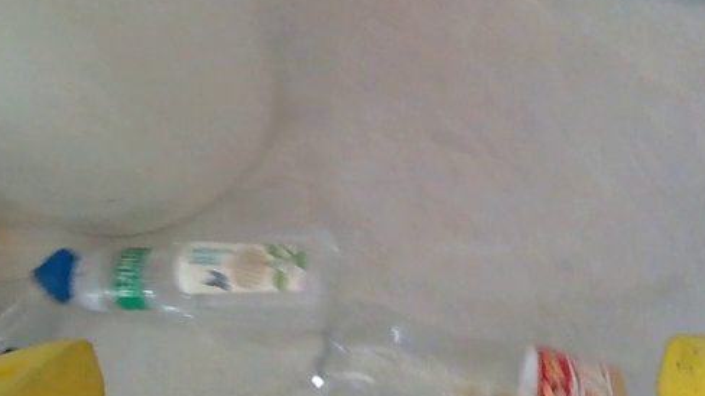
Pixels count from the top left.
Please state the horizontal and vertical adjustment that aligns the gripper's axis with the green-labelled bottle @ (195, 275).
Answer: The gripper should go 0.104 metres left and 0.137 metres down.
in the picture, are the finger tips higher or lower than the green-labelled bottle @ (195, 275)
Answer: In the picture, the finger tips appear lower than the green-labelled bottle @ (195, 275).
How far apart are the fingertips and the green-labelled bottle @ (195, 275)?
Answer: My estimate: 0.261 metres.
